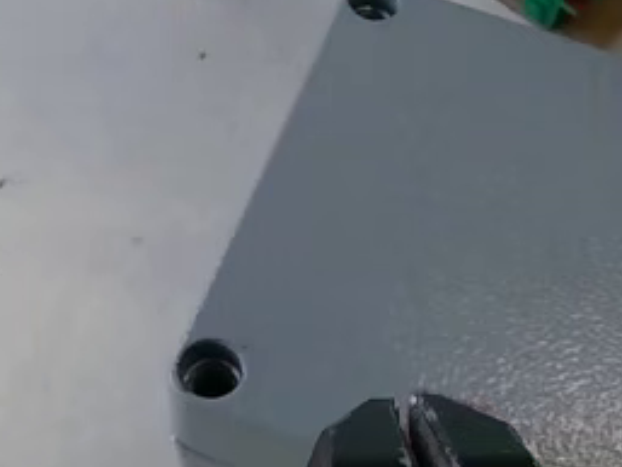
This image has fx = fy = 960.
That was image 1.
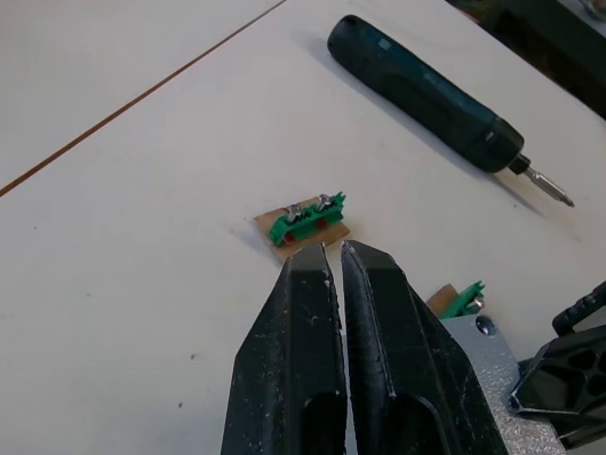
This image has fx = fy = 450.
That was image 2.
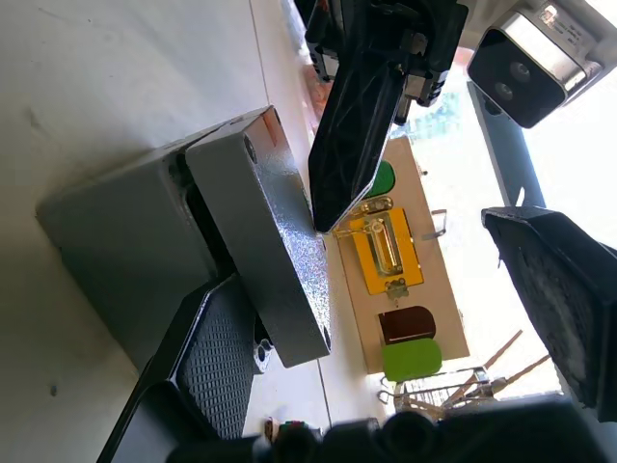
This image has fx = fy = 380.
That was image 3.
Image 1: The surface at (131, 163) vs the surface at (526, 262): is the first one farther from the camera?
yes
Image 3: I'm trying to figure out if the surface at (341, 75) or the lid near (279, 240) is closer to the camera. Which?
It's the lid near (279, 240).
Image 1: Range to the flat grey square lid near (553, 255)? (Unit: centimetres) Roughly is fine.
I'd estimate 12 centimetres.
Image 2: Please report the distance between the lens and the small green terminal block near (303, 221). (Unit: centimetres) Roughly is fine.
Looks like 22 centimetres.
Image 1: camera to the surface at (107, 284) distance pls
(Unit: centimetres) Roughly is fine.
Looks like 18 centimetres.
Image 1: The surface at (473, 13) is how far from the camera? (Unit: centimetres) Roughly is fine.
14 centimetres.
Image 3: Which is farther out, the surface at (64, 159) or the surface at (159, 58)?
The surface at (159, 58) is deeper.
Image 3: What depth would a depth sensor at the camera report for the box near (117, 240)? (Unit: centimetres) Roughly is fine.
Around 9 centimetres.
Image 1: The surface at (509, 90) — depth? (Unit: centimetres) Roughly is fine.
It's 13 centimetres away.
